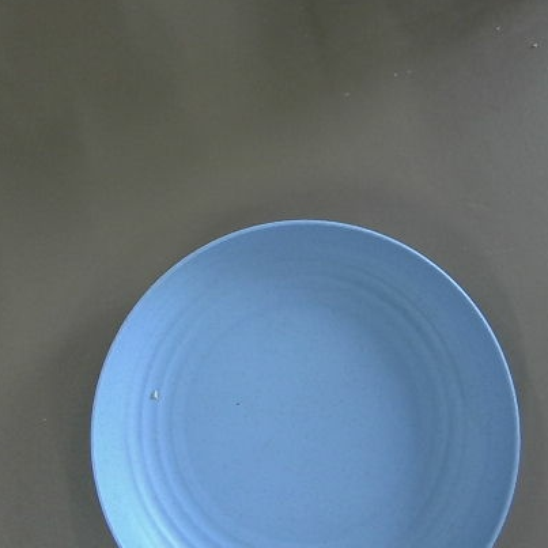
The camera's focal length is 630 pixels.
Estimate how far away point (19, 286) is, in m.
0.36
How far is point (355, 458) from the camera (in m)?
0.35
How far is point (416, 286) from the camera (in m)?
0.35
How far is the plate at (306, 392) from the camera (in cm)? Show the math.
Actual size ≈ 22.1 cm
Opposite edges: (97, 384), (513, 384)
Apparent size = 513 - 97 = 416 px
Distance = focal length · actual size / apparent size = 630 · 22.1 / 416 = 33.5 cm
